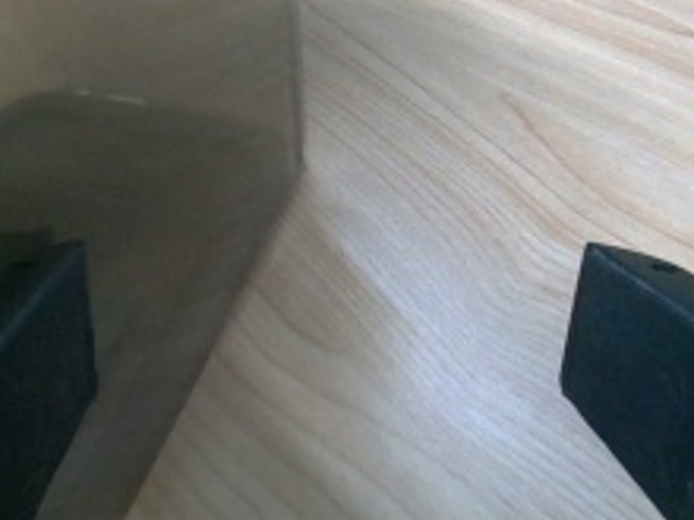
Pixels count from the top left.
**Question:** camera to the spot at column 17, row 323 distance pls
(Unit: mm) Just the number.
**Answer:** 73

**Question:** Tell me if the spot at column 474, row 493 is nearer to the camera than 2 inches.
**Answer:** no

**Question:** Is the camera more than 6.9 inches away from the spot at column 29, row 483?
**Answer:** no

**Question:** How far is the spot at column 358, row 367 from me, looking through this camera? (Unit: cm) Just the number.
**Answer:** 16.4

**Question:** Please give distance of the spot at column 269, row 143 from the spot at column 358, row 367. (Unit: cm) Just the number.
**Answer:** 6.9

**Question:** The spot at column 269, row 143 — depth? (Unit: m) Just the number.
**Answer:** 0.193

